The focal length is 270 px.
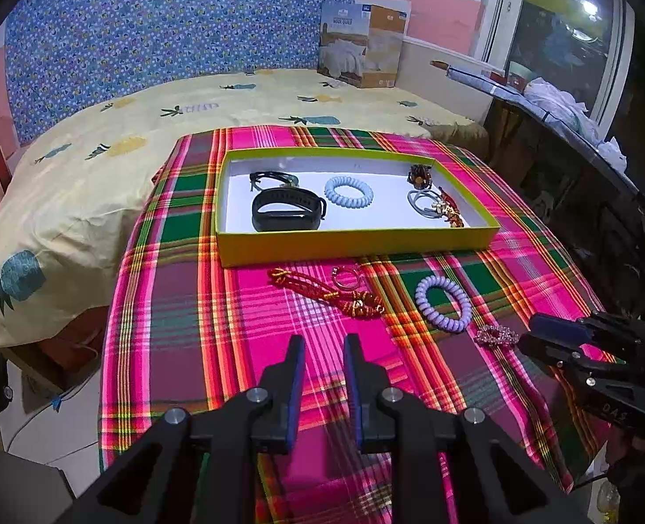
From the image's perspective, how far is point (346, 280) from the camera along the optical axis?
20.9 cm

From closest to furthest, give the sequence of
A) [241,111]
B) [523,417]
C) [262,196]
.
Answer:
[523,417]
[262,196]
[241,111]

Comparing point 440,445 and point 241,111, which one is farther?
point 241,111

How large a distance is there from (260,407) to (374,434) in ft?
0.110

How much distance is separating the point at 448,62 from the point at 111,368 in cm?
167.5

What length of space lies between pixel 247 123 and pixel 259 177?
0.439m

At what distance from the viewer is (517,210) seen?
36.6 cm

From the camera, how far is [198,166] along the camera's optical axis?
30.2 centimetres

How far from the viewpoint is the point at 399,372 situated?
0.532ft

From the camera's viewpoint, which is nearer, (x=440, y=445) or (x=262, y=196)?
(x=440, y=445)

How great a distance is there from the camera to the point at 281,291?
0.637ft

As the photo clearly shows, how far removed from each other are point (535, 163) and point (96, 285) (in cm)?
172.5

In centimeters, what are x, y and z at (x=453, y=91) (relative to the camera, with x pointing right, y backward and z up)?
(70.0, -112.3, 92.6)

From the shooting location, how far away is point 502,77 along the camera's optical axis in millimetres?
609

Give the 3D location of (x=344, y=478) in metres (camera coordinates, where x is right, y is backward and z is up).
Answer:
(0.012, -0.112, -0.117)

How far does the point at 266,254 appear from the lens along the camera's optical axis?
0.199 m

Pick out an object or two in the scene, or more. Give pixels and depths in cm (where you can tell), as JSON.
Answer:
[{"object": "yellow pineapple-print bedsheet", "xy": [107, 155], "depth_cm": 45.9}, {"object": "black wristband", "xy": [288, 210]}, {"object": "small ring", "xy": [344, 277]}, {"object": "pale blue coil hair tie", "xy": [349, 191]}, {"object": "dark cord bracelet", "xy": [280, 176]}, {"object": "cardboard package", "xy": [362, 45], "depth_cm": 106.8}]

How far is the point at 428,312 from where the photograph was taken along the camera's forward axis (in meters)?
0.192
